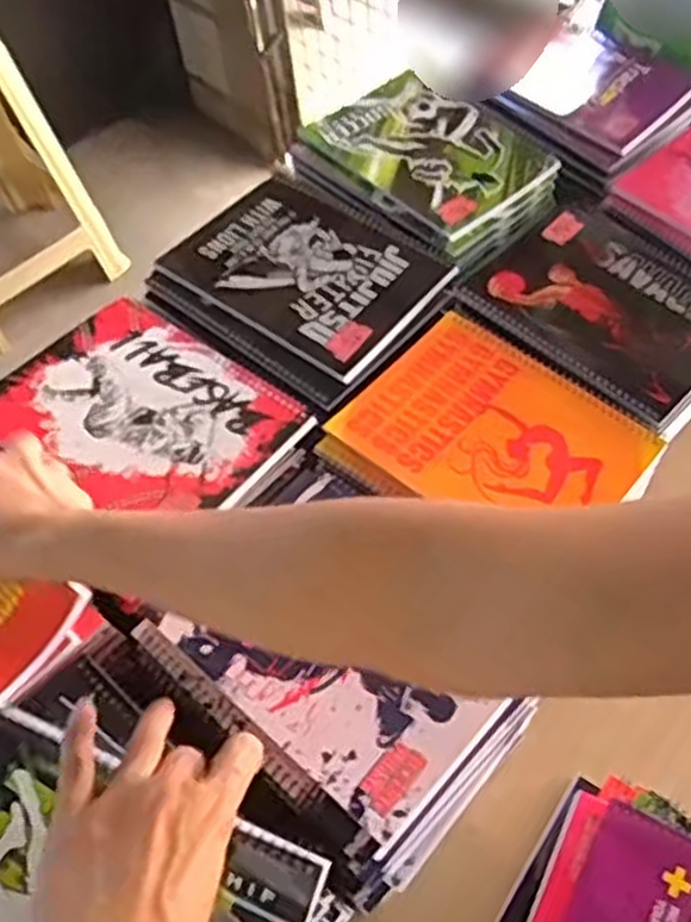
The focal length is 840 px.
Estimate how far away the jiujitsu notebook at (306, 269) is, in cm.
68.3
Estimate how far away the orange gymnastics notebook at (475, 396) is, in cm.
58.9
